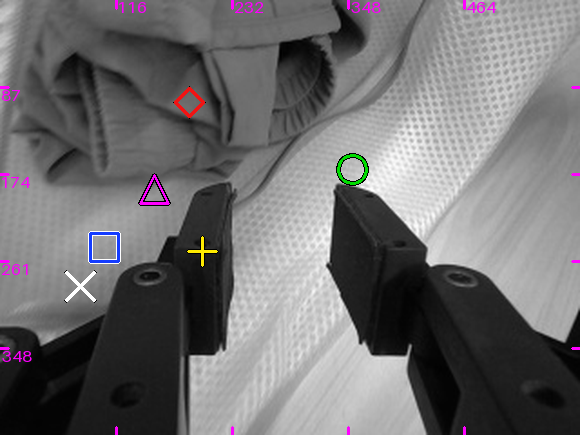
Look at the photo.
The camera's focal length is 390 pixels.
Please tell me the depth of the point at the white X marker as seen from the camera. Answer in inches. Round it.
6 in.

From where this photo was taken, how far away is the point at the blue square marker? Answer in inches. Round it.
7 in.

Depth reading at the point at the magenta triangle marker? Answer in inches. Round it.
7 in.

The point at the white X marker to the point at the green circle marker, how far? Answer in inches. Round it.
6 in.

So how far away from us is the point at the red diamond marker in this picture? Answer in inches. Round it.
6 in.

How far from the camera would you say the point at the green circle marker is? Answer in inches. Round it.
8 in.

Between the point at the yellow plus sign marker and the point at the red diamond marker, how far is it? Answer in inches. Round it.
4 in.

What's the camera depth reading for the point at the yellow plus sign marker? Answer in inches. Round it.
3 in.

